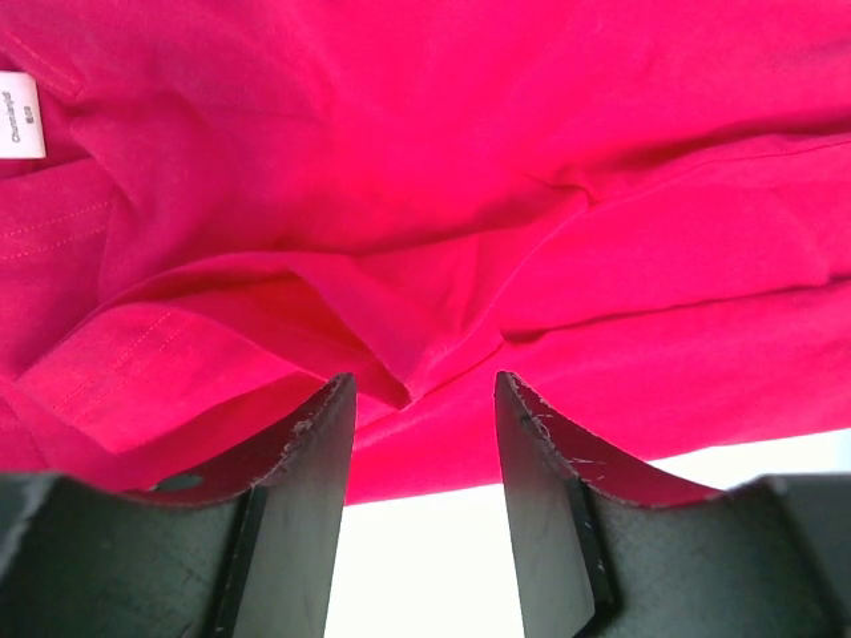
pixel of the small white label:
column 20, row 113
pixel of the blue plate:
blue plate not found
